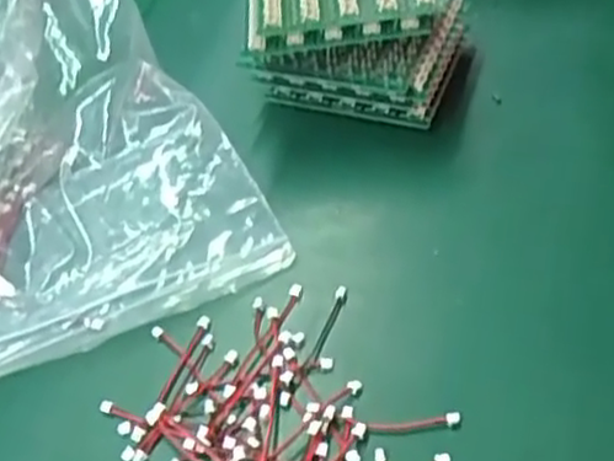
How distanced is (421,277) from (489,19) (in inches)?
7.43

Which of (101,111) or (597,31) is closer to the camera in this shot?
(101,111)

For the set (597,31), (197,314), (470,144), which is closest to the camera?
(197,314)

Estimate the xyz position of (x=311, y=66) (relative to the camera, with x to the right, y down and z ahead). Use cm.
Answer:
(0.2, -8.0, 40.6)

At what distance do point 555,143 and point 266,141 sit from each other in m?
0.146

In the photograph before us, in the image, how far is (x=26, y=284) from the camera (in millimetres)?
379

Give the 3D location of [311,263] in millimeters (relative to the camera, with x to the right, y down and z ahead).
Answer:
(2, 15, 371)

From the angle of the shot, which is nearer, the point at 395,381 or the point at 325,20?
the point at 395,381

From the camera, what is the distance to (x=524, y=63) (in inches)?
17.36

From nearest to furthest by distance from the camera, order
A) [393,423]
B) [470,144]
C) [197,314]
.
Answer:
1. [393,423]
2. [197,314]
3. [470,144]

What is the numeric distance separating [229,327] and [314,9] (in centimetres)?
15.7

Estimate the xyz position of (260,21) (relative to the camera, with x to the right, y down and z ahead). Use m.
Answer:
(-0.022, -0.099, 0.396)

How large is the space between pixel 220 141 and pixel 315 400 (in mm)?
149

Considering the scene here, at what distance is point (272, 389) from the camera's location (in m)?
0.332

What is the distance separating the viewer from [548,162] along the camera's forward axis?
15.77 inches

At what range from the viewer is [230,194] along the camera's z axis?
0.397m

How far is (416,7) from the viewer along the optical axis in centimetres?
38.7

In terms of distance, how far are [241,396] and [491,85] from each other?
0.213 meters

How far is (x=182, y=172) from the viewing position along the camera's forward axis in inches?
16.47

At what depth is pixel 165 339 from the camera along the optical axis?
1.168 ft

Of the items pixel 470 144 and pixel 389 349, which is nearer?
pixel 389 349

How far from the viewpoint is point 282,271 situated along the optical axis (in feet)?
1.212

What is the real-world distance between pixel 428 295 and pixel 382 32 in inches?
4.97
